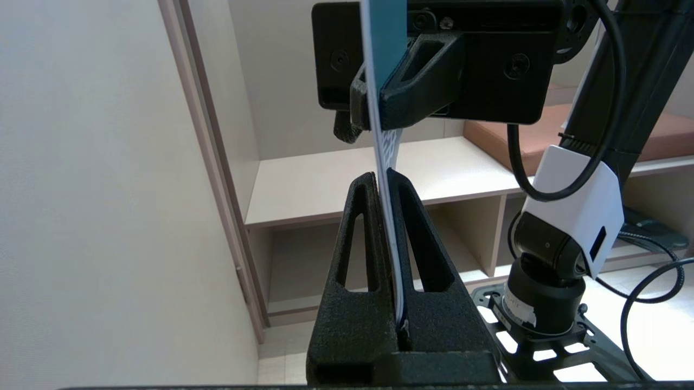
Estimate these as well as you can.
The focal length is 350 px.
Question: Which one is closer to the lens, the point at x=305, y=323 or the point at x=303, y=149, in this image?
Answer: the point at x=305, y=323

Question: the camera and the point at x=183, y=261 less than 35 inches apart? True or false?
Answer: true

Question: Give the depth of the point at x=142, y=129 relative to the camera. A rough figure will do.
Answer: roughly 20 inches

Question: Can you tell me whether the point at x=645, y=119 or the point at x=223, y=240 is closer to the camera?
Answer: the point at x=645, y=119

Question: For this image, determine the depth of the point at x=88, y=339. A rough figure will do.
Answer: roughly 13 inches

